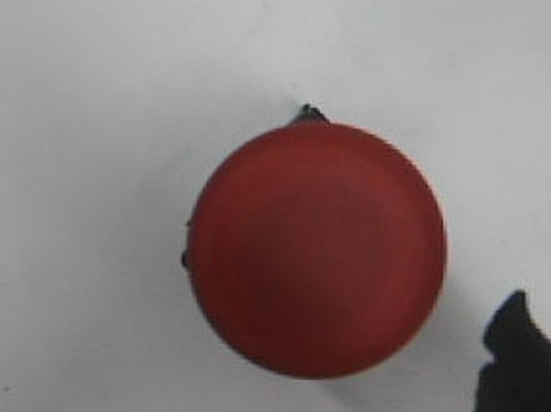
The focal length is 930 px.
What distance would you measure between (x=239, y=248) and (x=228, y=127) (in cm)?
7.8

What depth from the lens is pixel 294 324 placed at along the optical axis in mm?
135

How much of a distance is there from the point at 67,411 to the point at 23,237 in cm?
4.1

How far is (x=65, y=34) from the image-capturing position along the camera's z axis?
8.09 inches

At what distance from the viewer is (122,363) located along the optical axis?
0.21m

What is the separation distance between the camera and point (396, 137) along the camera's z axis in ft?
0.69

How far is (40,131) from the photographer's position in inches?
8.14

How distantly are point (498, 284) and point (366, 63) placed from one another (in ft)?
0.19

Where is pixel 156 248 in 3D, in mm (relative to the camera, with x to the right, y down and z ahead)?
(-27, 10, 210)

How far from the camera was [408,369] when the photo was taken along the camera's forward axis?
0.700 feet

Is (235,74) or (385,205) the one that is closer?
(385,205)

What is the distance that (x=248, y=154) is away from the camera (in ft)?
0.45

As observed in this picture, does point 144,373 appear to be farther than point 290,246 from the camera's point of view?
Yes

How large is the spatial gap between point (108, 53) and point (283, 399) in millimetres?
88

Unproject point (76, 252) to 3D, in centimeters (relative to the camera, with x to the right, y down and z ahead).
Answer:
(-4.5, 1.1, 20.9)

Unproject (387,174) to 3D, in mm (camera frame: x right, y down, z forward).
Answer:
(16, -5, 135)

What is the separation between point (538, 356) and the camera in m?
0.11

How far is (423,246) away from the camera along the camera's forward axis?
0.443 ft

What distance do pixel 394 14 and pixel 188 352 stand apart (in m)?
0.09

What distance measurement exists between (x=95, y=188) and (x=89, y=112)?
1.7cm

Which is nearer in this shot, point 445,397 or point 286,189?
point 286,189
